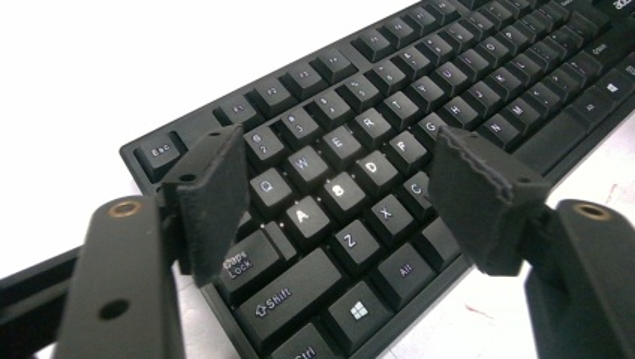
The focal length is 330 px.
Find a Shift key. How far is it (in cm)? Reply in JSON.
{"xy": [271, 313], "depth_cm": 11.2}
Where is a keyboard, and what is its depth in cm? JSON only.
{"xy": [508, 69], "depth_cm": 17.9}
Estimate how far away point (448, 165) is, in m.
0.094
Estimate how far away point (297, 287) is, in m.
0.117
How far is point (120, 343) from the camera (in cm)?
4.4
